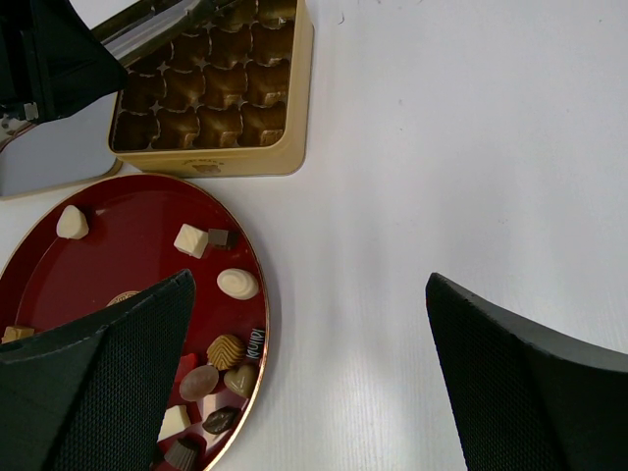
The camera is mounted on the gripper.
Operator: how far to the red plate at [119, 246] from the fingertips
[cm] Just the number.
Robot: 31.6
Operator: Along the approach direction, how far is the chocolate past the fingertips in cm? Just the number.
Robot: 10.4
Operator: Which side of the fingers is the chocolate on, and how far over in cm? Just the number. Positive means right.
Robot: -6.8
